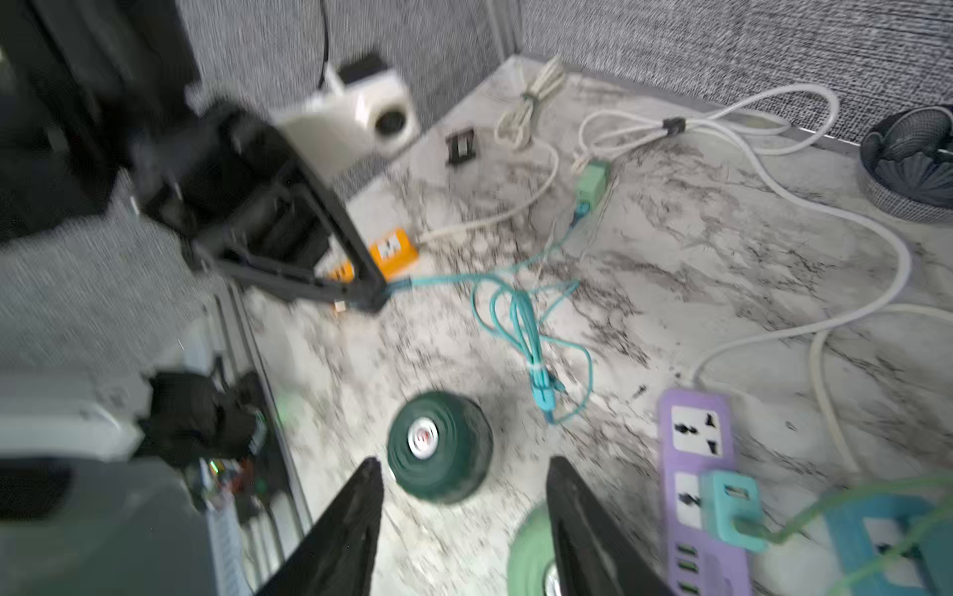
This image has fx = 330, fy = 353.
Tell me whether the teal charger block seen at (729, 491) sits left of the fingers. No
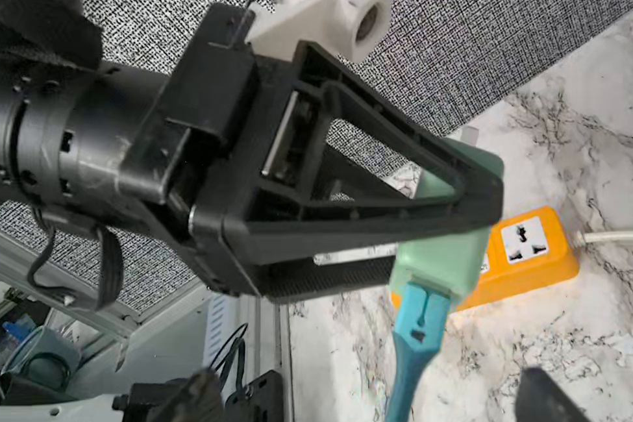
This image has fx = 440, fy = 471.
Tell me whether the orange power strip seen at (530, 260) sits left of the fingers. No
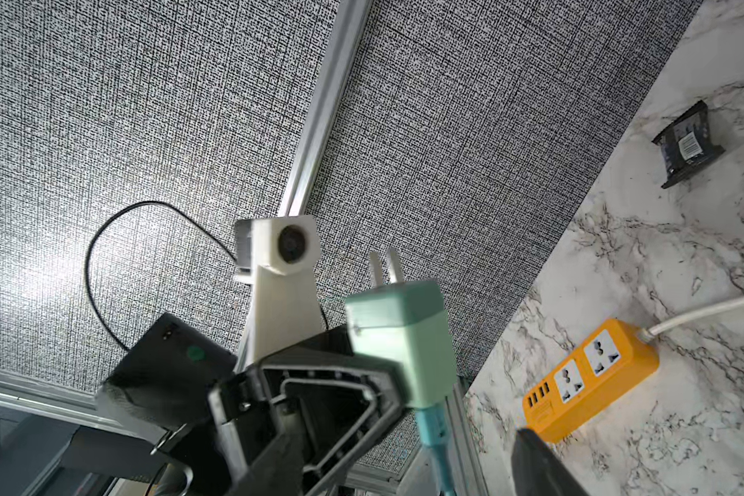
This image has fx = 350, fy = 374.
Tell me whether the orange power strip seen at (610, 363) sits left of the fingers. No
